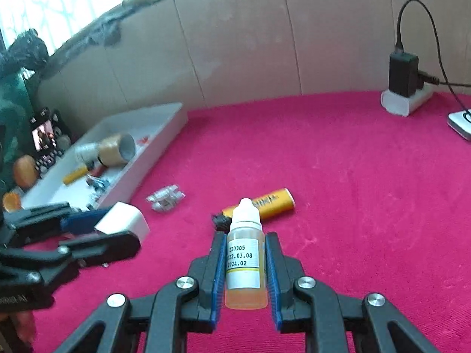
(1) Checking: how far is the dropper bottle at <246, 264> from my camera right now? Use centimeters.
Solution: 10.3 centimeters, roughly.
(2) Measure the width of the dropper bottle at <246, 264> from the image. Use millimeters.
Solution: 18 millimeters wide.
